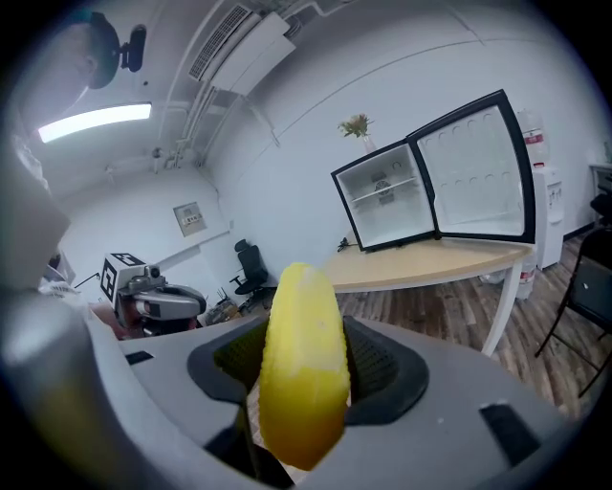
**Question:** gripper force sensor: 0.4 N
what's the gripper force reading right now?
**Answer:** The gripper force sensor reads 0.4 N.

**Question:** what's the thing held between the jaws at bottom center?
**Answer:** a yellow ear of corn

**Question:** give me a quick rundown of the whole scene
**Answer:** A gripper is holding a yellow ear of corn in a white-walled room with a wood-look floor. Ahead is a light wood table with an open, mostly empty mini fridge on it, and a small plant shows above the fridge. There's a black office chair further back, a water dispenser on the right and a long light on the ceiling.

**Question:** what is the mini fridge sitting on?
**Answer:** a table with a light wood top

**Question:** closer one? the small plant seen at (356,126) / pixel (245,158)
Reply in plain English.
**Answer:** The small plant seen at (356,126) is in front.

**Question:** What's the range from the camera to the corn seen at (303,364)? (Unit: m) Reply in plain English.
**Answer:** Depth: 0.07 m.

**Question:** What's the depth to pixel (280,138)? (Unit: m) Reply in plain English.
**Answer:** Depth: 1.53 m.

